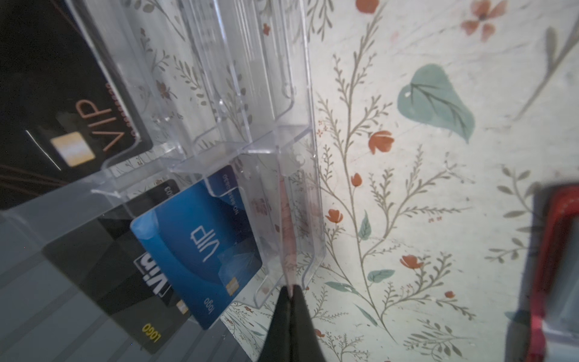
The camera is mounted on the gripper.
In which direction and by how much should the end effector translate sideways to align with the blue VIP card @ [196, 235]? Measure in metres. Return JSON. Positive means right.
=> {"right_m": -0.049}
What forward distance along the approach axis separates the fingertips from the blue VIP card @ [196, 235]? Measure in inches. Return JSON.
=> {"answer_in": 0.8}
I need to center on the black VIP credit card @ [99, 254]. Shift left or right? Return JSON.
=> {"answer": "left"}
